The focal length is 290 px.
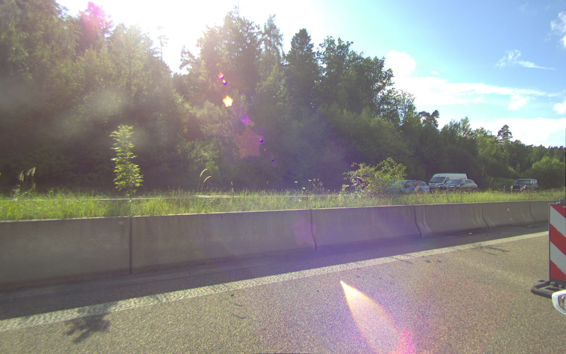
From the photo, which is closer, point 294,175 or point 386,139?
point 294,175

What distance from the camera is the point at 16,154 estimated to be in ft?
67.9

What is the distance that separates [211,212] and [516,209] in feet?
39.0

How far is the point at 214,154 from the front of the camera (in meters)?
29.1

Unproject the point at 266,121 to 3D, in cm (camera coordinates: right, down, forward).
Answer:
(-221, -641, 3331)

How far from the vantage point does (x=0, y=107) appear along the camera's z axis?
21.4m

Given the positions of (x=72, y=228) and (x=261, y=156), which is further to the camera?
(x=261, y=156)

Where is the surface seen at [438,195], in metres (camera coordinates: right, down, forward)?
(5.01, 0.51, 9.49)

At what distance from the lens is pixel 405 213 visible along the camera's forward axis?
26.2 ft

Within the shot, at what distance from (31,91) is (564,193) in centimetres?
3212

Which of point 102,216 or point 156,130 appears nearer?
point 102,216

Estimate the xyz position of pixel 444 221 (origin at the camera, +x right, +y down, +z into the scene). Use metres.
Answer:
(4.79, 1.24, 8.70)

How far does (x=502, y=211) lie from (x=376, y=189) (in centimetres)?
512

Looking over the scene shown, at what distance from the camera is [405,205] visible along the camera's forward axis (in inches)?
315

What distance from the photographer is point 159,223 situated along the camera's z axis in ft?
15.9

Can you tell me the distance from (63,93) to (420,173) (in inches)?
1634

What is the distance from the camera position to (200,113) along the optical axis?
1636 inches

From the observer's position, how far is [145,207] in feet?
16.5

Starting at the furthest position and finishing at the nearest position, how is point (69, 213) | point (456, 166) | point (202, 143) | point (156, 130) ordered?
point (456, 166) → point (202, 143) → point (156, 130) → point (69, 213)

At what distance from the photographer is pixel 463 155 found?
52.1 m

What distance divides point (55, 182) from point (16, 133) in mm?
4182

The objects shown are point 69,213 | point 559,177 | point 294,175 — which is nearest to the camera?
point 69,213

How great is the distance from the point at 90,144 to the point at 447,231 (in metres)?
25.1
